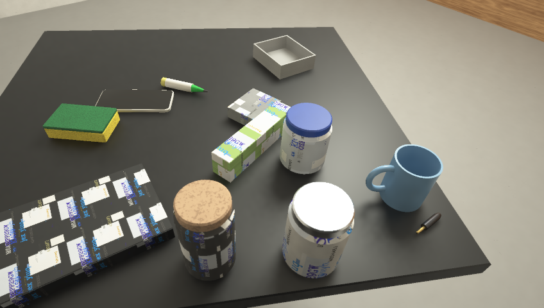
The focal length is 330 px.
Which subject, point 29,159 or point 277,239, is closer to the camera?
point 277,239

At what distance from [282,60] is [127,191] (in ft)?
1.675

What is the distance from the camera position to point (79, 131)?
584mm

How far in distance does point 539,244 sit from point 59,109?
1811 mm

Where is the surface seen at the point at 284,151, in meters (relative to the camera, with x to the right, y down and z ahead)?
(0.021, -0.005, 0.559)

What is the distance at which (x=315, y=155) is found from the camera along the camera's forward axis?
542 mm

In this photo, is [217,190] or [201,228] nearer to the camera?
[201,228]

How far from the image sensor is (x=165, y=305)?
410mm

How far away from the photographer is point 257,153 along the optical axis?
1.929ft

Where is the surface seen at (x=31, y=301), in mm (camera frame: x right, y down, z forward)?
(-288, 176, 400)

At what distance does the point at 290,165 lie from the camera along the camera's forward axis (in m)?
0.566

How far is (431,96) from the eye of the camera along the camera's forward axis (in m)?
2.197

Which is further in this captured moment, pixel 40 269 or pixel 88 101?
pixel 88 101

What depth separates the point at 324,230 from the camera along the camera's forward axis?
369 mm

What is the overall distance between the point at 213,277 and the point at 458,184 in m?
1.585

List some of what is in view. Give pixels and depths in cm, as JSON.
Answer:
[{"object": "box", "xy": [249, 106], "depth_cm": 66.2}, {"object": "marker", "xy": [180, 85], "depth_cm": 71.6}, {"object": "jar", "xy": [317, 229], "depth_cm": 36.9}, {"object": "plug", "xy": [429, 222], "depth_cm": 50.8}]

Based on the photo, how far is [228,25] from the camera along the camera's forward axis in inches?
108.89

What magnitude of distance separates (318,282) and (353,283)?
0.153 ft
